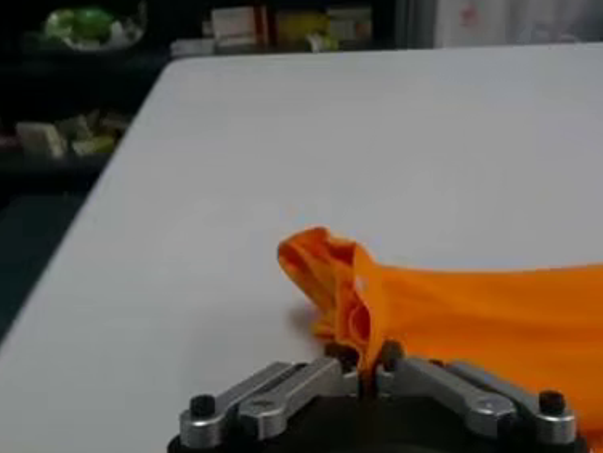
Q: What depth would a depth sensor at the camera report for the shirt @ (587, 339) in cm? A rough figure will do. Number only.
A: 26
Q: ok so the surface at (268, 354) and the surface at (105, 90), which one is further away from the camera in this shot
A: surface at (105, 90)
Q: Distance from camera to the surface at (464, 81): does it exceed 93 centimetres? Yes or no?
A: No.
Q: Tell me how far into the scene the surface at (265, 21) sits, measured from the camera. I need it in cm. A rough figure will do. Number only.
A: 173
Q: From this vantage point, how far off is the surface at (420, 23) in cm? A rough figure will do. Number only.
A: 159
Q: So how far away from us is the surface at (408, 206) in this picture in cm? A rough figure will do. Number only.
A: 35
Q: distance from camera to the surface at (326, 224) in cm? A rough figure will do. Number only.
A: 34
